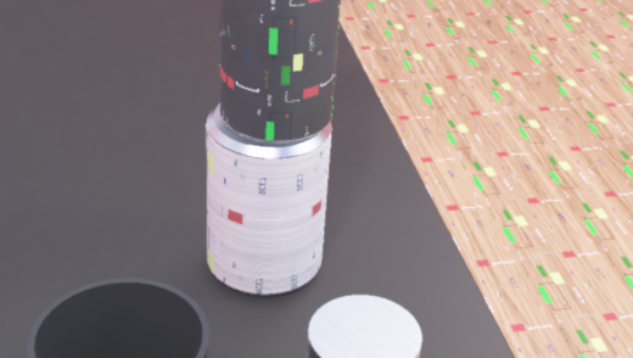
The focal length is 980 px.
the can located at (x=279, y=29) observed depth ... 20 in.
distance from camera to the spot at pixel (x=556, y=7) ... 101 in.
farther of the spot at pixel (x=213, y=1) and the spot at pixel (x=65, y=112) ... The spot at pixel (x=213, y=1).
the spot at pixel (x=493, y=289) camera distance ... 64 in.
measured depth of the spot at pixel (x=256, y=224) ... 23 in.
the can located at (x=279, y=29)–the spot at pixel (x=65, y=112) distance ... 13 in.
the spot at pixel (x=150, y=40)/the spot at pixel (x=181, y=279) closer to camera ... The spot at pixel (x=181, y=279).
